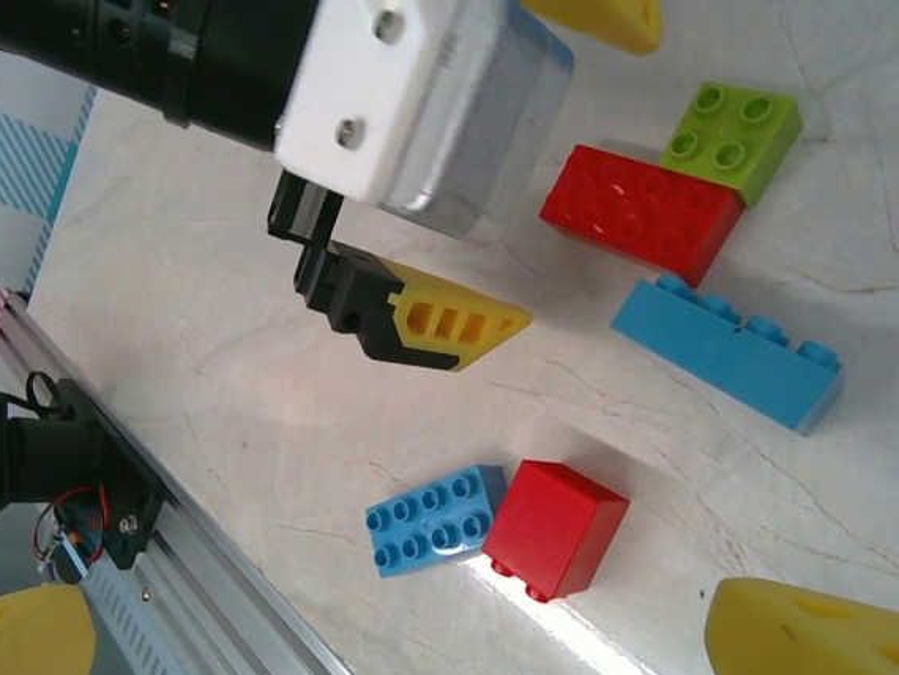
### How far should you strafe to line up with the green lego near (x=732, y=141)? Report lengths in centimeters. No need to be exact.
11 centimetres to the right

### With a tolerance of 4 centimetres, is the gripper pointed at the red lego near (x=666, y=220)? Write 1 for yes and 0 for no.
0

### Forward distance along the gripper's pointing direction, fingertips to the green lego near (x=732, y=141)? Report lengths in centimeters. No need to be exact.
15 centimetres

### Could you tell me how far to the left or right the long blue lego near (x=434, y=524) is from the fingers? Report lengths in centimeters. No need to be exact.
2 centimetres to the right

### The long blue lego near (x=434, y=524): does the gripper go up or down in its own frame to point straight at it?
down

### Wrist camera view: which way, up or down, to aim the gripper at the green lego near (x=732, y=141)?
up

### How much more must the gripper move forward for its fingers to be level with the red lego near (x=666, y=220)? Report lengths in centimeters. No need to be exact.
15 centimetres

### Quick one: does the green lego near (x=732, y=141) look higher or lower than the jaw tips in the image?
higher

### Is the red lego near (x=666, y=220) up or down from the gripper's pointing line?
up

